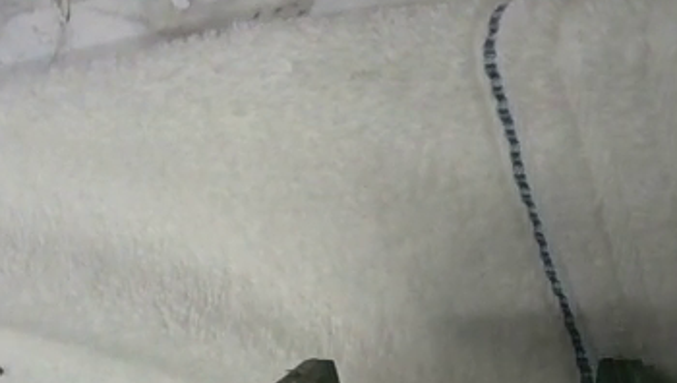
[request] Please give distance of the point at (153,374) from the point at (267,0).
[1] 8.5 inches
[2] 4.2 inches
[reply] [2] 4.2 inches
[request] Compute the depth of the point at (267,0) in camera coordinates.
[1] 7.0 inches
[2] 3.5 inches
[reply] [1] 7.0 inches
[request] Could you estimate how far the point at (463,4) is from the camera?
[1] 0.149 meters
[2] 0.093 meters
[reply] [1] 0.149 meters
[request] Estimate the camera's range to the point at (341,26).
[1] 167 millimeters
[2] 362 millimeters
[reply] [1] 167 millimeters
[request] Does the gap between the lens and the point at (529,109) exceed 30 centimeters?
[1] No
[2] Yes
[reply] [1] No
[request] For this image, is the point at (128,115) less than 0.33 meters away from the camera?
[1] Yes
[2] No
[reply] [1] Yes
